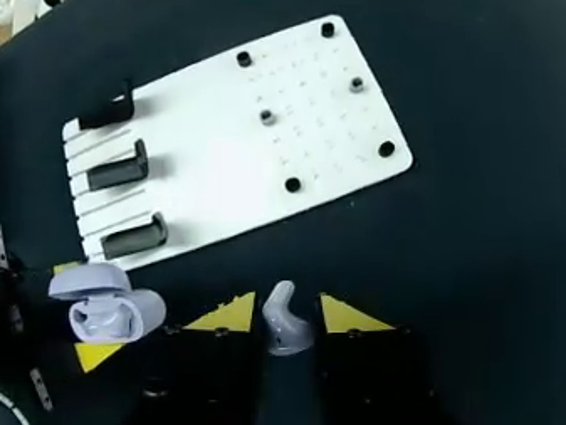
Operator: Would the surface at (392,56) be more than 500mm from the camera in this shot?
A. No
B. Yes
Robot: A.
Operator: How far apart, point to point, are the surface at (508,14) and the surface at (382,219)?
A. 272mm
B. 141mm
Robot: A.
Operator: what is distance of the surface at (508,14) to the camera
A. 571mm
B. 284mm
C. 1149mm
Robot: B.
